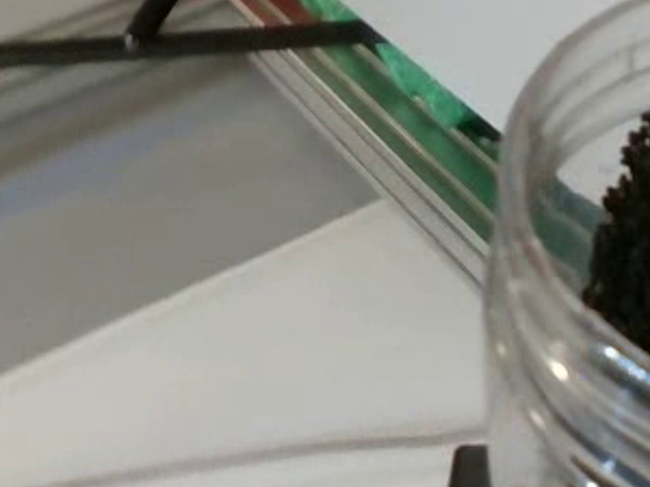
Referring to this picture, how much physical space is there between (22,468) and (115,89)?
0.40 meters

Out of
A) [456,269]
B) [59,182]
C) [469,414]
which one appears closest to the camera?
[469,414]

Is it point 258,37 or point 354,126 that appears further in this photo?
point 354,126

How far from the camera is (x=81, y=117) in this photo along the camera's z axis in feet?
3.62

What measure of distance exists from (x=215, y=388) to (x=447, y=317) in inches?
6.15

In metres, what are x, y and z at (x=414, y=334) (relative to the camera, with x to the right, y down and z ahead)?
(0.058, 0.059, 0.846)

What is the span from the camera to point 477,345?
82.6 cm

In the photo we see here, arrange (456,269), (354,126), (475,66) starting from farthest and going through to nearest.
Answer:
1. (354,126)
2. (456,269)
3. (475,66)

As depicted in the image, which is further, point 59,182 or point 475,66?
point 59,182

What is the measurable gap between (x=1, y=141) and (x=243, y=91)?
0.20 meters

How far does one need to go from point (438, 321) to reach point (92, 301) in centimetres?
25.0

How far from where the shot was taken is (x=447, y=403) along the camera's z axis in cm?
79.6

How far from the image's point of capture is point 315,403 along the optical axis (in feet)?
2.69

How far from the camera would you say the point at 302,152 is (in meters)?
1.02

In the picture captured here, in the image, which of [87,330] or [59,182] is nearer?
[87,330]

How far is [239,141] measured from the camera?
1.05m

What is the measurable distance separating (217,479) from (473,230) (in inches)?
8.57

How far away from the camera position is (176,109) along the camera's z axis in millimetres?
1097

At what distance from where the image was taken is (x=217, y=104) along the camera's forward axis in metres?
1.09

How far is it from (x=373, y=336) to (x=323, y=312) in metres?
0.04

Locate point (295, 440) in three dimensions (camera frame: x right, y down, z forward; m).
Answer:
(-0.018, 0.120, 0.800)

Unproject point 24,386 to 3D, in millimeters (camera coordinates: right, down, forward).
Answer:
(-195, 94, 880)

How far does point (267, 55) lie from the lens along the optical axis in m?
1.07
